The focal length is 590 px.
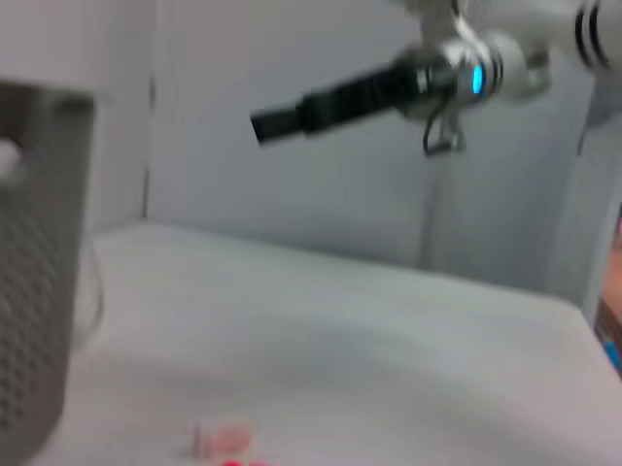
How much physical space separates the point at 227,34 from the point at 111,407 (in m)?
0.549

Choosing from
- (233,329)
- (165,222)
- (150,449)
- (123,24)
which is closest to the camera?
(150,449)

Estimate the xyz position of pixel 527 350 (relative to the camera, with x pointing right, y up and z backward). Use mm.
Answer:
(209, -107, -561)

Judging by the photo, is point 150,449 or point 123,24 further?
point 123,24

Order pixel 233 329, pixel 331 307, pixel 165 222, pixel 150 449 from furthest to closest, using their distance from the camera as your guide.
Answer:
1. pixel 165 222
2. pixel 331 307
3. pixel 233 329
4. pixel 150 449

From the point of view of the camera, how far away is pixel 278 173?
805mm

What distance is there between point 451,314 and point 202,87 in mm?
440

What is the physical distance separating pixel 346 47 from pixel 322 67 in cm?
3.9

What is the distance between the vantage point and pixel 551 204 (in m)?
0.756

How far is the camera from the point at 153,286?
1.982ft

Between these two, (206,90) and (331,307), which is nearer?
(331,307)

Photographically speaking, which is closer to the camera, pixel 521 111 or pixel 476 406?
pixel 476 406

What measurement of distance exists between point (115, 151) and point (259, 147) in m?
0.186

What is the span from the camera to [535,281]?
2.562 ft

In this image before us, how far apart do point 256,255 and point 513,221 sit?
1.103 ft

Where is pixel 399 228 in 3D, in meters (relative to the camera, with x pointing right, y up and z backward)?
(0.127, 0.011, -0.793)

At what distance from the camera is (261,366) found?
457 millimetres

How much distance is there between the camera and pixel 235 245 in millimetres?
807

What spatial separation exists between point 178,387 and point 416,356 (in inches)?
8.28

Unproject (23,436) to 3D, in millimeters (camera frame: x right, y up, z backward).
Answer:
(-134, -96, -286)

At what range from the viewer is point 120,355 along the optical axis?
0.446 metres

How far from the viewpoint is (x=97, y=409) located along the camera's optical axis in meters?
0.371

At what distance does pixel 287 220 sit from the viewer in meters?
0.818
